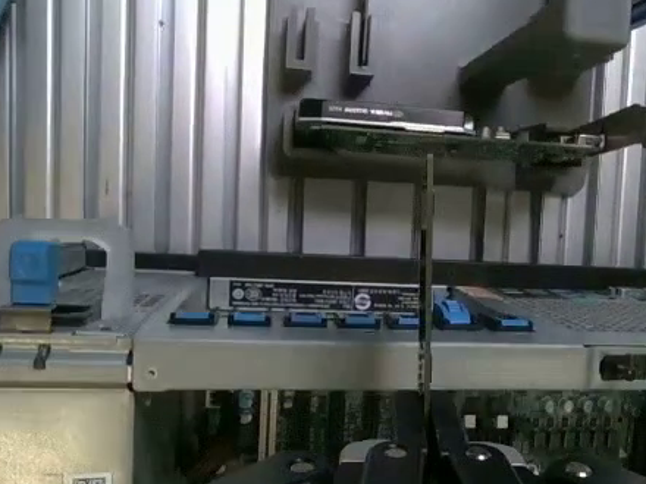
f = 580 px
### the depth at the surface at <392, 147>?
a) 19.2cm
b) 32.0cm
b) 32.0cm

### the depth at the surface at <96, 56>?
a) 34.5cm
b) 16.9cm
a) 34.5cm

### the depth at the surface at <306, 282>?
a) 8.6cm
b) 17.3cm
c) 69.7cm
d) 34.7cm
d) 34.7cm

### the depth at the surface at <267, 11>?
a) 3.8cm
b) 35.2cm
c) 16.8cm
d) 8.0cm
b) 35.2cm

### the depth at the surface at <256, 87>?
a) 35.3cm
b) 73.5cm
a) 35.3cm

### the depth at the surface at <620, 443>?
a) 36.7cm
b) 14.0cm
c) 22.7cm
a) 36.7cm

